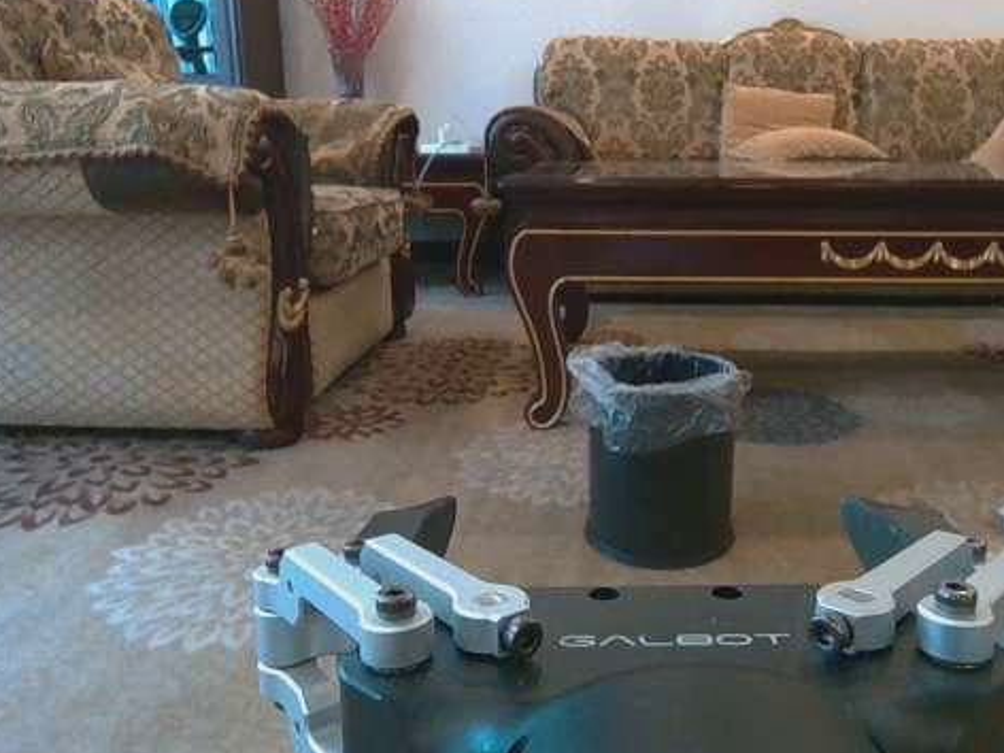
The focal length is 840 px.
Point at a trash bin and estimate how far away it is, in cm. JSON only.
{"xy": [658, 407], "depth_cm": 113.1}
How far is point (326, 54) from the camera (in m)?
3.644
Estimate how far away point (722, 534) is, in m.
1.230
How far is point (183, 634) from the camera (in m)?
1.026
